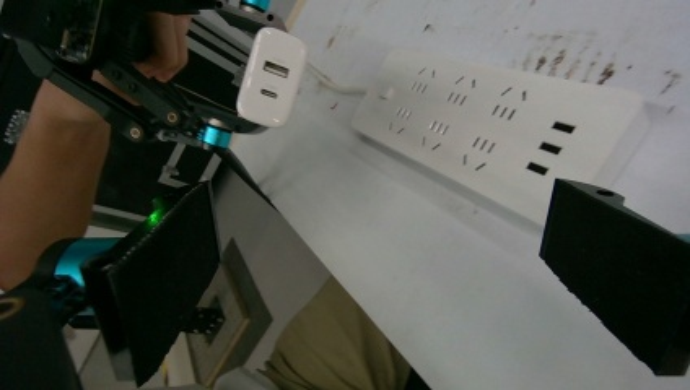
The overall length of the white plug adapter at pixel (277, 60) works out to 4.7 centimetres.
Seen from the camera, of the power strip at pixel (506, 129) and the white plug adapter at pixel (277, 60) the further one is the power strip.
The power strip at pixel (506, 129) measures 8.4 centimetres across.
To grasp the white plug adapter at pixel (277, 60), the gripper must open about 2.6 centimetres.
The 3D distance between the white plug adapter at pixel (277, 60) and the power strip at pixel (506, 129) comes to 15.2 centimetres.
